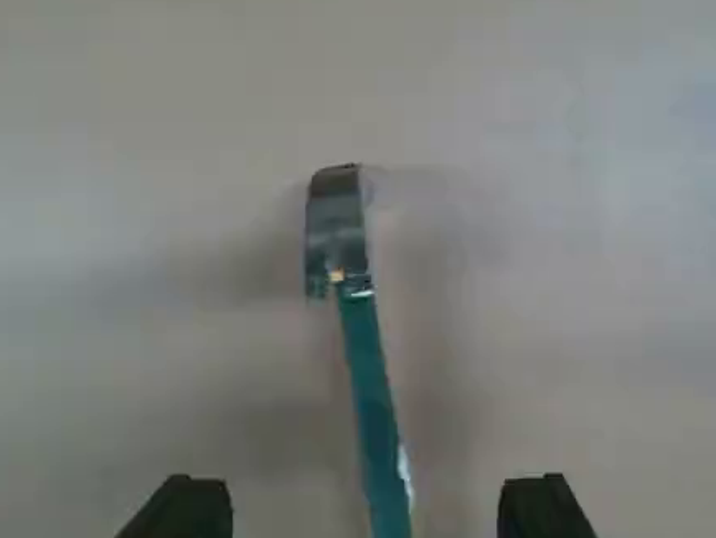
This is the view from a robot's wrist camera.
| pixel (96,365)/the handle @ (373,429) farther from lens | Pixel (96,365) |
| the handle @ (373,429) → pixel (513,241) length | 11.1 cm |
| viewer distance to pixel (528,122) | 30.1 cm |
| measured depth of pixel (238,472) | 32.8 cm |
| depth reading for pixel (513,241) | 30.5 cm |
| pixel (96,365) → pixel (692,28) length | 33.4 cm |
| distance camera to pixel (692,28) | 29.0 cm |
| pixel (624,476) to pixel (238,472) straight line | 19.5 cm |
